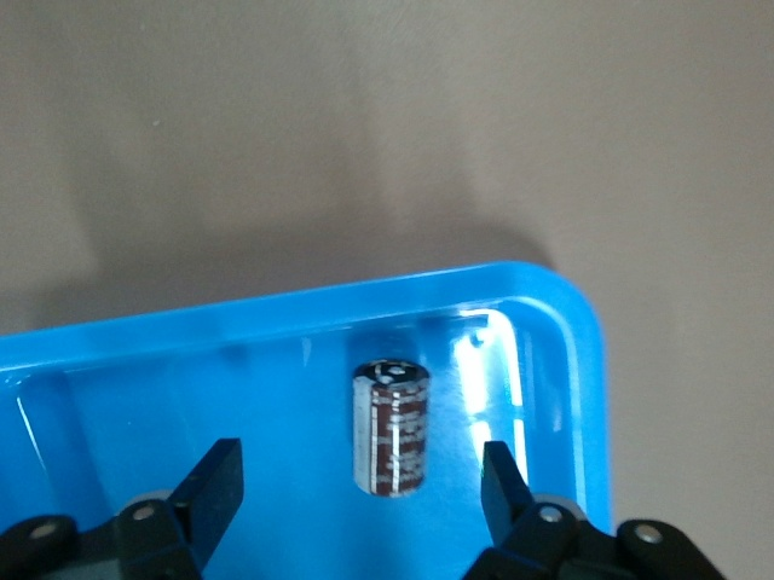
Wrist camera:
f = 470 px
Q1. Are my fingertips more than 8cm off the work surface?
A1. No

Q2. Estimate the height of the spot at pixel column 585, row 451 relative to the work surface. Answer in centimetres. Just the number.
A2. 3.4

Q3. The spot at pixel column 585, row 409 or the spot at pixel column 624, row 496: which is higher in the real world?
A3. spot at pixel column 585, row 409

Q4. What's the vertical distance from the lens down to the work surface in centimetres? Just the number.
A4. 18.7

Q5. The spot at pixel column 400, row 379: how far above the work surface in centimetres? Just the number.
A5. 2.4

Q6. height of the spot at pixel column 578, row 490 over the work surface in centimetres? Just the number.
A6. 3.4

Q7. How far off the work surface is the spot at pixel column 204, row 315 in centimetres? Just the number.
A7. 3.2

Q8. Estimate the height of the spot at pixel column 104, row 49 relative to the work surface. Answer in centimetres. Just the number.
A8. 0.0

